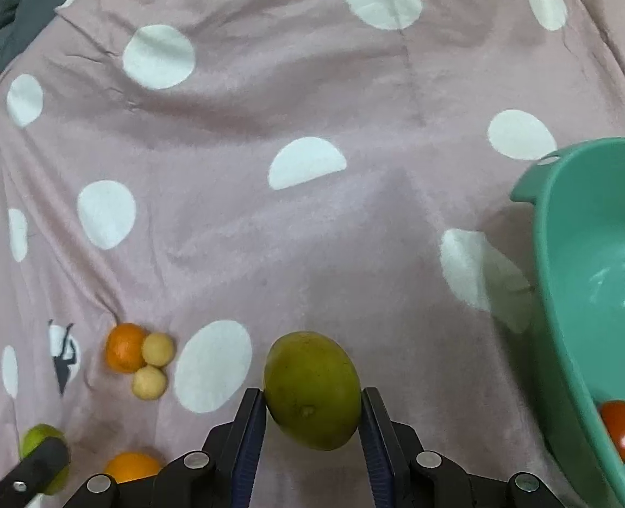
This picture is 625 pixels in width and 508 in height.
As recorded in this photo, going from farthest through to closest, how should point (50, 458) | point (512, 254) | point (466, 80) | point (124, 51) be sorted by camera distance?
point (466, 80) → point (124, 51) → point (512, 254) → point (50, 458)

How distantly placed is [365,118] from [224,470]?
0.952ft

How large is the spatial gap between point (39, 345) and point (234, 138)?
0.308 m

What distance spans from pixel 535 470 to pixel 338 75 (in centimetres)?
30.1

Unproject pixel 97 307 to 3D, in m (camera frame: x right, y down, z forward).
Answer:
(-0.195, 0.041, 0.255)

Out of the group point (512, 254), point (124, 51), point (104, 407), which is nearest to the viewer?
point (512, 254)

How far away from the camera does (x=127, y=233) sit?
11.00 inches

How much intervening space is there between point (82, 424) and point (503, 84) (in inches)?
18.51

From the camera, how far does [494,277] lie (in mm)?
155

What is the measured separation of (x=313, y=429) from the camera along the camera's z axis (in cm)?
9.6

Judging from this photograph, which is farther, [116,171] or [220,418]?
[116,171]

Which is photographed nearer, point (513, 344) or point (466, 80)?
point (513, 344)

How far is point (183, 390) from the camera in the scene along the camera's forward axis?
211 millimetres

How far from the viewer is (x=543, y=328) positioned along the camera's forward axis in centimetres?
8.8

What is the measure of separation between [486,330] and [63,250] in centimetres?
34.3

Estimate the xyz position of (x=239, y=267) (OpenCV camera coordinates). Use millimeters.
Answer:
(-57, 10, 260)

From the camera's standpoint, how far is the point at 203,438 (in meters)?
0.179

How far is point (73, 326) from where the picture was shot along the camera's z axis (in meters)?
0.258

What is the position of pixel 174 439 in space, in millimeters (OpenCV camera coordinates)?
(-93, 120, 185)

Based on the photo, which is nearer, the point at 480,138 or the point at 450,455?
the point at 450,455

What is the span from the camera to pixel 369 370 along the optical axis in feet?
0.555

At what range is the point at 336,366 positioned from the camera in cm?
10.3
